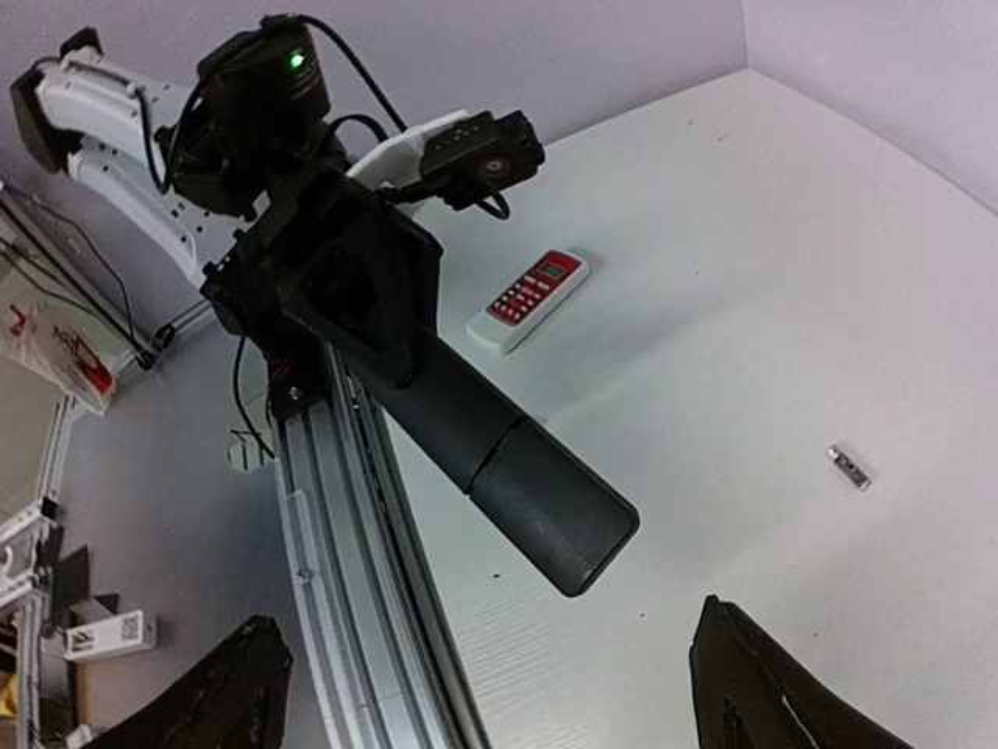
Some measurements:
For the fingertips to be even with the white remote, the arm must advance 434 millimeters.
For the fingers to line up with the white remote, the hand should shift 49 millimeters right.
